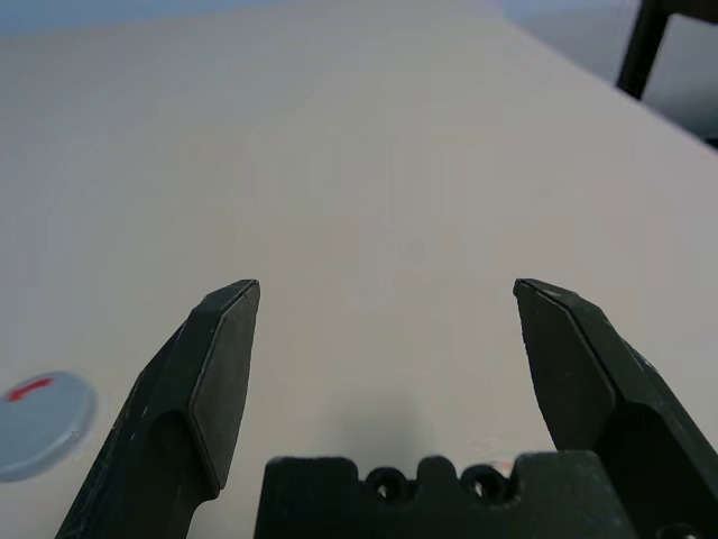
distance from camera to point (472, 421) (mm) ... 197
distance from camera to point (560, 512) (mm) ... 55
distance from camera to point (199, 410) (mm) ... 79
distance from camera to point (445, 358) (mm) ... 223
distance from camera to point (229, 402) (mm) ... 96
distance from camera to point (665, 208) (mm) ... 303
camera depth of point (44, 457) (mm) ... 197
